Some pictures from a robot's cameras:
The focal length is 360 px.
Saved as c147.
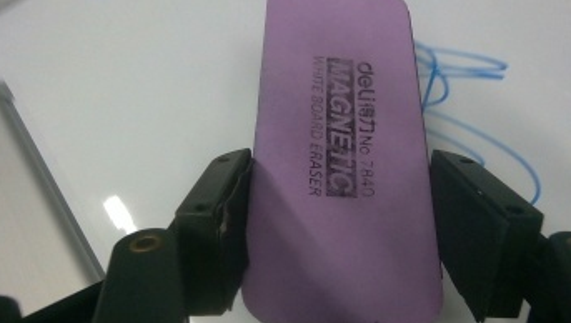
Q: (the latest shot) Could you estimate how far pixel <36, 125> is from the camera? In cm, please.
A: 17.0
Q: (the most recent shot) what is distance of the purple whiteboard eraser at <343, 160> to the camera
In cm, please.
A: 9.4
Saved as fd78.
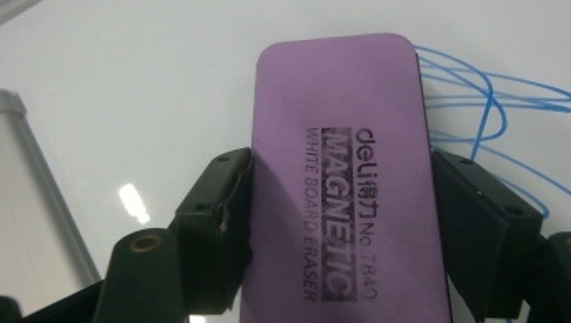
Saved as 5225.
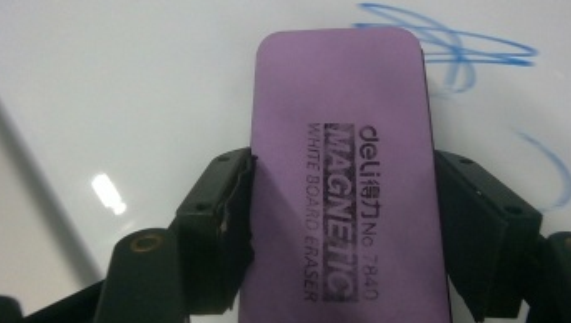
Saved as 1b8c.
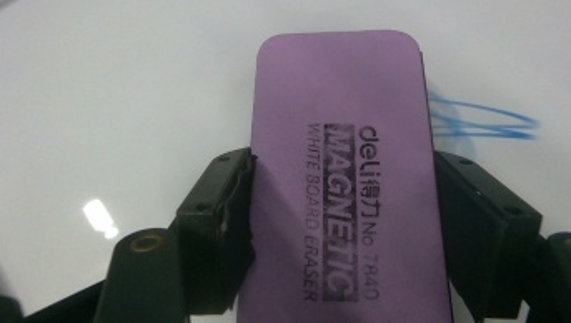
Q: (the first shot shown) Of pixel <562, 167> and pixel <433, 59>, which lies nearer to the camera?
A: pixel <562, 167>
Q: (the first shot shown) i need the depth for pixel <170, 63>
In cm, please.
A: 17.0
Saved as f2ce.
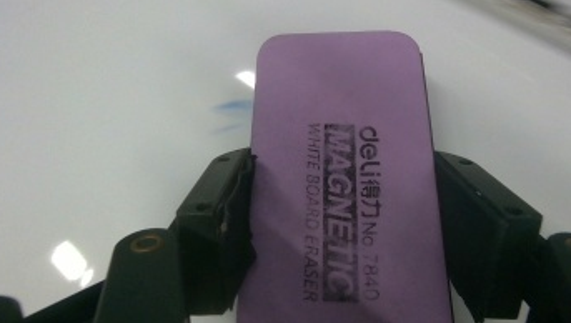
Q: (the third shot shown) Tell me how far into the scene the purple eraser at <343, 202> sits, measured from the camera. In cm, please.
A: 8.4
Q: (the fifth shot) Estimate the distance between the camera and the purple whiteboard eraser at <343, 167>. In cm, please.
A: 8.7
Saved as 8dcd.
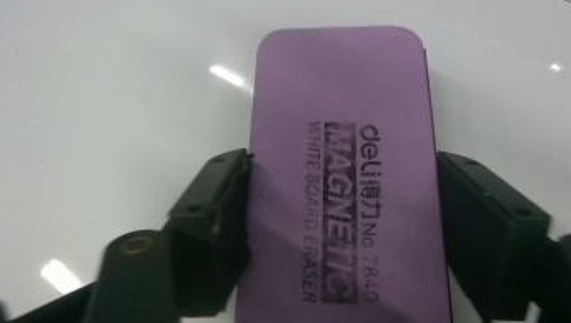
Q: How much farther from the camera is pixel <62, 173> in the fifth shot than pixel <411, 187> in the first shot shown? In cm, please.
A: 4.7
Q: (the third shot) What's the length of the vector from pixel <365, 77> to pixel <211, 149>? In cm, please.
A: 6.6
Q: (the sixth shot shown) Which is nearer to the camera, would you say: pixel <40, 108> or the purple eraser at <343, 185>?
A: purple eraser at <343, 185>
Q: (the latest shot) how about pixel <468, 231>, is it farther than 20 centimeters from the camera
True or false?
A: false
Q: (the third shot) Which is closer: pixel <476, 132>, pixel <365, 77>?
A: pixel <365, 77>
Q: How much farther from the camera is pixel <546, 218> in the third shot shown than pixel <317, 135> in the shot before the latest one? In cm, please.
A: 2.2
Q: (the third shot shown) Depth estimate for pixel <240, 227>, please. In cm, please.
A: 8.0
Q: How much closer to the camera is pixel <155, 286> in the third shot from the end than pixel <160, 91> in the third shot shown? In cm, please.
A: 9.2
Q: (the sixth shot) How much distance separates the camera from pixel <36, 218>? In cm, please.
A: 13.2
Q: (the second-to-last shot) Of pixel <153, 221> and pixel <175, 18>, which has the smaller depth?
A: pixel <153, 221>
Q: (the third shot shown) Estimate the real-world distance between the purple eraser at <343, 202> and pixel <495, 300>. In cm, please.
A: 3.6
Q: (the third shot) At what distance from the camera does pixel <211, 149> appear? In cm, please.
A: 13.6
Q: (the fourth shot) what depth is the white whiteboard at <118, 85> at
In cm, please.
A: 15.1
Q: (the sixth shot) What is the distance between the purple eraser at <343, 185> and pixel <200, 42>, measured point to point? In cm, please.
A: 9.6
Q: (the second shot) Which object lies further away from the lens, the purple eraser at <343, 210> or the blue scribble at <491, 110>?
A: blue scribble
